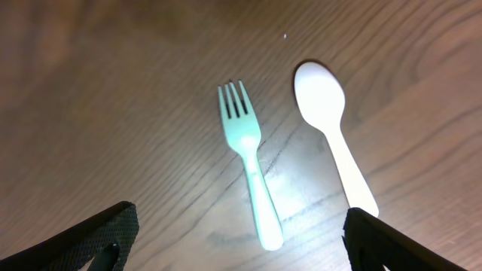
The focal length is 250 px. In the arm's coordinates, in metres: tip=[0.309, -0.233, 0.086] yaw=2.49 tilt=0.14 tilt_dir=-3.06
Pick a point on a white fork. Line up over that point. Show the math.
White fork: at (238, 116)
Spot straight below the gripper: (226, 141)
Offset right in the image ≈ 0.010 m
Offset up in the image ≈ 0.019 m
Image right, in the arm's axes = (cos(yaw), sin(yaw)) = (cos(2.49), sin(2.49)) = (-0.795, 0.606)
Image up, in the arm's axes = (-sin(yaw), cos(yaw)) = (-0.606, -0.795)
Move = offset right × image right + offset up × image up = 0.010 × (-0.795, 0.606) + 0.019 × (-0.606, -0.795) = (-0.019, -0.009) m
New position = tip + move = (0.309, -0.233) + (-0.019, -0.009) = (0.290, -0.242) m
Length of the move = √((-0.019)² + (-0.009)²) = 0.021 m
Lined up before the move (within 0.02 m)? 0.021 ≥ 0.02, so no
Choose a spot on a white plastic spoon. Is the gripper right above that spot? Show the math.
White plastic spoon: at (318, 90)
Spot straight below the gripper: (226, 141)
Offset right in the image ≈ 0.066 m
Offset up in the image ≈ 0.037 m
Image right, in the arm's axes = (cos(yaw), sin(yaw)) = (cos(2.49), sin(2.49)) = (-0.795, 0.606)
Image up, in the arm's axes = (-sin(yaw), cos(yaw)) = (-0.606, -0.795)
Move = offset right × image right + offset up × image up = 0.066 × (-0.795, 0.606) + 0.037 × (-0.606, -0.795) = (-0.075, 0.011) m
New position = tip + move = (0.309, -0.233) + (-0.075, 0.011) = (0.234, -0.222) m
Length of the move = √((-0.075)² + 0.011²) = 0.076 m
Lined up (within 0.02 m)? 0.076 ≥ 0.02, so no
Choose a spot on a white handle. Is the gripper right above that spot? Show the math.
White handle: at (360, 198)
Spot straight below the gripper: (226, 141)
Offset right in the image ≈ 0.121 m
Offset up in the image ≈ -0.061 m
Image right, in the arm's axes = (cos(yaw), sin(yaw)) = (cos(2.49), sin(2.49)) = (-0.795, 0.606)
Image up, in the arm's axes = (-sin(yaw), cos(yaw)) = (-0.606, -0.795)
Move = offset right × image right + offset up × image up = 0.121 × (-0.795, 0.606) + (-0.061) × (-0.606, -0.795) = (-0.059, 0.122) m
New position = tip + move = (0.309, -0.233) + (-0.059, 0.122) = (0.250, -0.111) m
Length of the move = √((-0.059)² + 0.122²) = 0.136 m
Lined up (within 0.02 m)? 0.136 ≥ 0.02, so no
